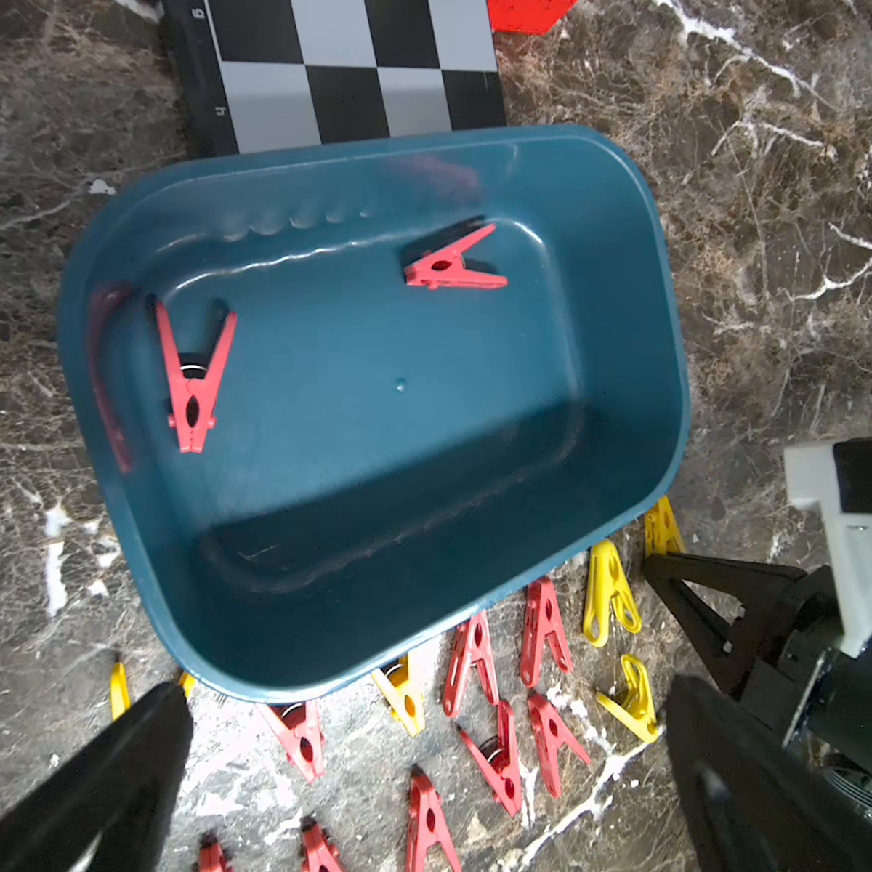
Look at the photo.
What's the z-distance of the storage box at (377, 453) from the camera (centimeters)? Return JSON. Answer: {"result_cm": 23.9}
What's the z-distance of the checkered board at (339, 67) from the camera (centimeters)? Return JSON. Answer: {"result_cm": 20.1}
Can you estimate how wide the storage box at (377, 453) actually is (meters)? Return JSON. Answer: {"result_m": 0.164}
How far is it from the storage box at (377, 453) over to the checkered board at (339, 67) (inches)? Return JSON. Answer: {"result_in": 6.1}
